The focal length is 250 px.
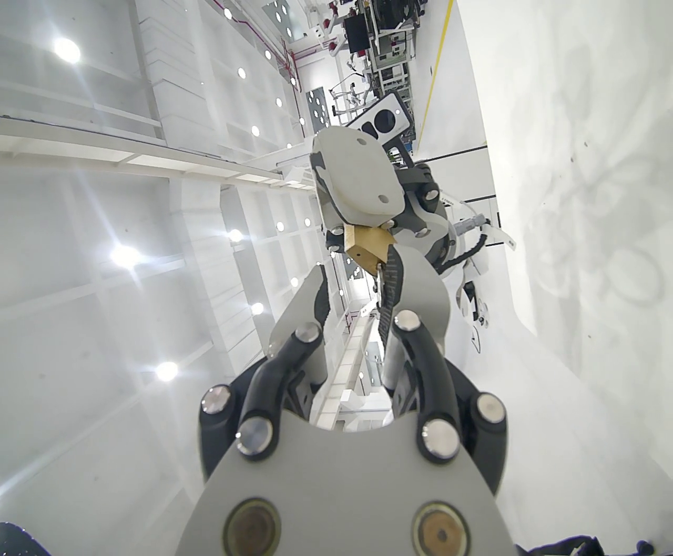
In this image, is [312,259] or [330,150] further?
[312,259]

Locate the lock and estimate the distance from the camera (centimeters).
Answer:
(368, 246), 17.2 centimeters

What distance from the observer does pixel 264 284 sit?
17.554ft

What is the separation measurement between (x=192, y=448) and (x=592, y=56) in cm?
497.4

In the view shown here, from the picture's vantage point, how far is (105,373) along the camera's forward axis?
268.5 cm

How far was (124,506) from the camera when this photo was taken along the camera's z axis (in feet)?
8.11

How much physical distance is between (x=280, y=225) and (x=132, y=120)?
11.243 ft

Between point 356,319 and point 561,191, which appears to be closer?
point 561,191

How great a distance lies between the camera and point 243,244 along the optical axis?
5.03 m

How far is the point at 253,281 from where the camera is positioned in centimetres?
518.1

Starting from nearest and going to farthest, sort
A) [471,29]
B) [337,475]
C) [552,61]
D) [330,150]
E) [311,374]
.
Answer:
[337,475] < [311,374] < [330,150] < [552,61] < [471,29]

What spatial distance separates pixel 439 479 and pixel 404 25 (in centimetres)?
573.1

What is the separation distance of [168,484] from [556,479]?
173.32 inches

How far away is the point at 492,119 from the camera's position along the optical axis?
441 millimetres

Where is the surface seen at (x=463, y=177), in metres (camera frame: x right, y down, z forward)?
(1.007, -0.698, 2.036)

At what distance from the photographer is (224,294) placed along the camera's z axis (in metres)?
4.27

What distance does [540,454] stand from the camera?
5.806ft

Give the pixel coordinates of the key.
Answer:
(379, 268)

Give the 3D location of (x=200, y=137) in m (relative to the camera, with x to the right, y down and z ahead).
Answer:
(-2.366, -2.124, 4.126)
